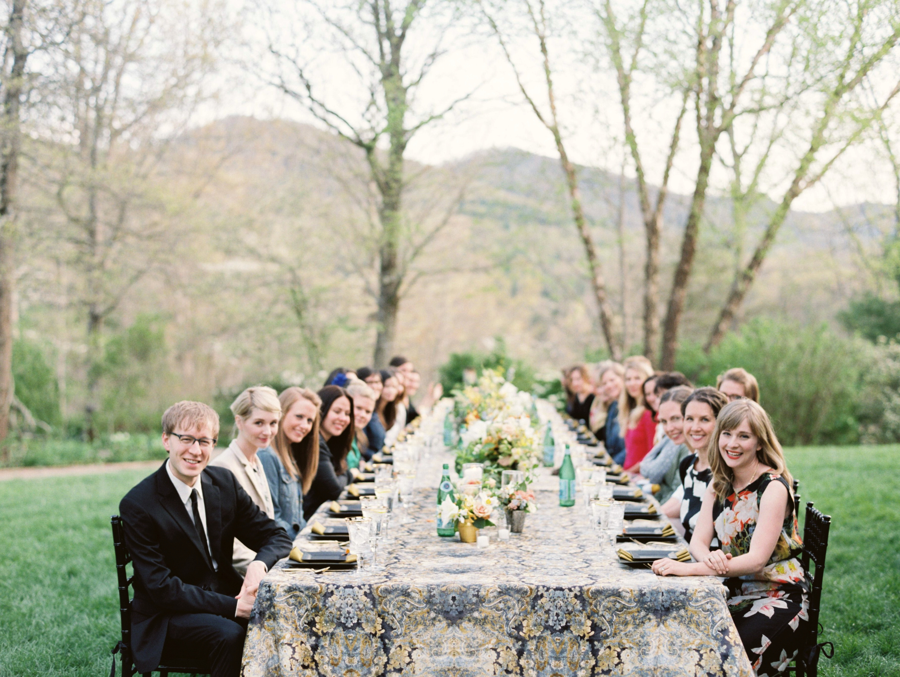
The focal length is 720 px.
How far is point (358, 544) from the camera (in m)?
2.496
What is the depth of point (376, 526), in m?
2.666
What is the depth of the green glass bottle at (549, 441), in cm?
519.5
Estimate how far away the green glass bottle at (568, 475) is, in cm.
363.9
